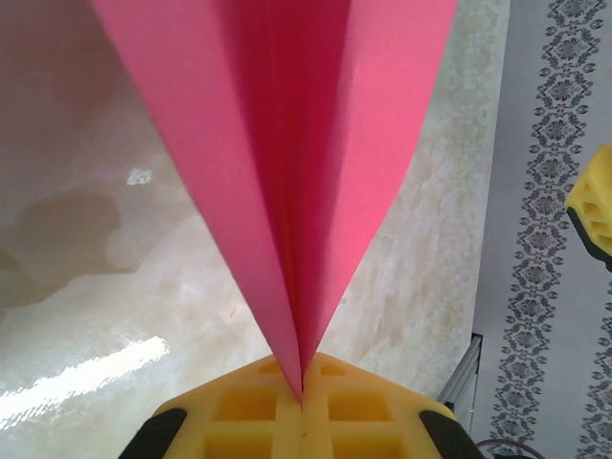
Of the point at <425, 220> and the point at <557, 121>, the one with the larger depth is the point at <557, 121>.
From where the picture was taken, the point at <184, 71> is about 52 mm away.
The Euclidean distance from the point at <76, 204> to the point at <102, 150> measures 17 mm.
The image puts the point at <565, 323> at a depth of 625 mm.
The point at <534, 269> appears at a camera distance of 638 mm.
